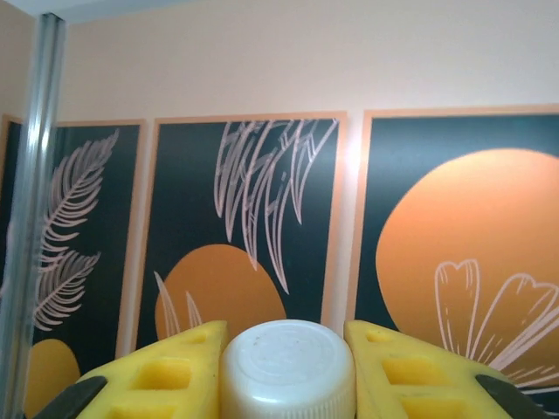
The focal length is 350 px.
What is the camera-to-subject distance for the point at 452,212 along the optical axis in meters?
0.402

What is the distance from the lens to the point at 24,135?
0.649 meters

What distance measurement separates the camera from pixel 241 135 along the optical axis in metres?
0.517

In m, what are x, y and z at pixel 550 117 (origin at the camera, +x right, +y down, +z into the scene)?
(0.295, -0.104, 0.372)

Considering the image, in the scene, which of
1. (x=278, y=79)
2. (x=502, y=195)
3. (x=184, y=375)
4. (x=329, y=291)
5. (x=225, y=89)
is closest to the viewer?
(x=184, y=375)

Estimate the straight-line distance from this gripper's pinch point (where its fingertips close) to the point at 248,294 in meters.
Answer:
0.414

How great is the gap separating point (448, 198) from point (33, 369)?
78.5 cm

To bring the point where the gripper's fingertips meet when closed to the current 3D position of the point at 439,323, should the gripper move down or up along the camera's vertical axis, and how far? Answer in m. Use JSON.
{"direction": "down", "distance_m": 0.094}

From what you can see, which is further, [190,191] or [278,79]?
[190,191]

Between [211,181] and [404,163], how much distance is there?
0.280m

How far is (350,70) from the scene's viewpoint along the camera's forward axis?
46.0 cm

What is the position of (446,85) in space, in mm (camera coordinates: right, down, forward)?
(202, -154, 413)

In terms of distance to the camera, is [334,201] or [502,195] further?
[334,201]

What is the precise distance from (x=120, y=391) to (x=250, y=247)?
439 millimetres

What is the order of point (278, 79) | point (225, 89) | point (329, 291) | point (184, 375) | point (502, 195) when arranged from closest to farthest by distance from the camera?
point (184, 375) < point (502, 195) < point (329, 291) < point (278, 79) < point (225, 89)

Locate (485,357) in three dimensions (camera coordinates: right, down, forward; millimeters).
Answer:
(230, 161, 381)

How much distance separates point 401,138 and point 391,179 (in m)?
0.053

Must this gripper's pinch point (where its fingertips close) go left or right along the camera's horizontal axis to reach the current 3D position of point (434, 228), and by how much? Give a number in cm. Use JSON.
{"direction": "right", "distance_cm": 18.3}

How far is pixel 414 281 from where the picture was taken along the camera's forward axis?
1.357ft

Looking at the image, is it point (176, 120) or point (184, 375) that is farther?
point (176, 120)

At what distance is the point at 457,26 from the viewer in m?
0.413

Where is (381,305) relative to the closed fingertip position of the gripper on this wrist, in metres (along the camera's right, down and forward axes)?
(0.124, 0.081, 0.333)

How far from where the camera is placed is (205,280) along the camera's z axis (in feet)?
1.721

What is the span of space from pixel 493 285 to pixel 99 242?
0.608m

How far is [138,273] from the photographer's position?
575 mm

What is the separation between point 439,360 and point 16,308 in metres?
0.802

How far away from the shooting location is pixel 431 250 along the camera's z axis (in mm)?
408
